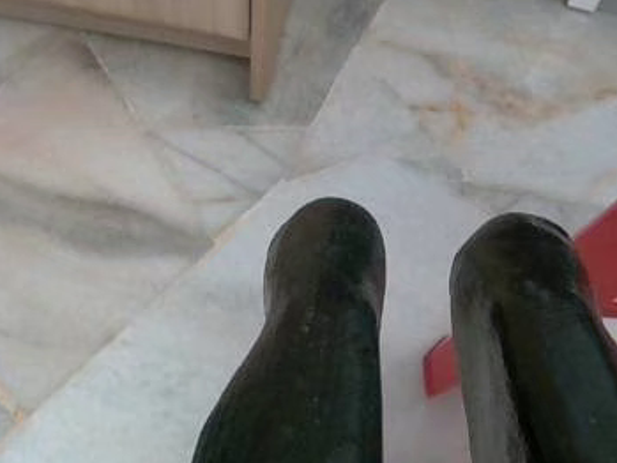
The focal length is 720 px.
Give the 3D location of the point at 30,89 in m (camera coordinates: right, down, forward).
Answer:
(-0.284, -0.147, 0.757)

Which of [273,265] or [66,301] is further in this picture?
[66,301]

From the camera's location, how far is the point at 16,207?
0.691 m

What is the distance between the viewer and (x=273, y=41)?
0.745 metres

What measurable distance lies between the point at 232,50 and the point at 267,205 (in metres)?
0.162

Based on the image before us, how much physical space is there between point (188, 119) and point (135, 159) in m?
0.072

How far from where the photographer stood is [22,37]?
0.790 meters

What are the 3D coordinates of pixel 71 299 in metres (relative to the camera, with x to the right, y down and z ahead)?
(-0.208, 0.060, 0.652)

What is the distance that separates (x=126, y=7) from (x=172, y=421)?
1.260ft

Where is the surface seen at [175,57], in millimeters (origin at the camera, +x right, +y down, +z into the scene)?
(-144, -192, 796)

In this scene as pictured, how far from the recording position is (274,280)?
0.094 meters

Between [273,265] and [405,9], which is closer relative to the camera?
[273,265]

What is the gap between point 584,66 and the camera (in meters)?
0.857

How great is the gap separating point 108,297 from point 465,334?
60.3cm

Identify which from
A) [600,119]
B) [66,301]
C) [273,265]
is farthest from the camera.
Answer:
[600,119]

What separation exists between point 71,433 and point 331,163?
35.3 centimetres

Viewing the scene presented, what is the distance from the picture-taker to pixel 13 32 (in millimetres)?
791

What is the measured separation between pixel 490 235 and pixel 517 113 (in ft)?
2.508

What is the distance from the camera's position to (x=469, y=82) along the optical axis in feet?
2.703

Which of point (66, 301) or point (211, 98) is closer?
point (66, 301)

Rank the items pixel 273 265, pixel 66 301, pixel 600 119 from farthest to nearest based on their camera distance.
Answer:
pixel 600 119
pixel 66 301
pixel 273 265

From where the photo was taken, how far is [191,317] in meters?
0.654

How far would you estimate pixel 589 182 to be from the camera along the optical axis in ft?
2.526
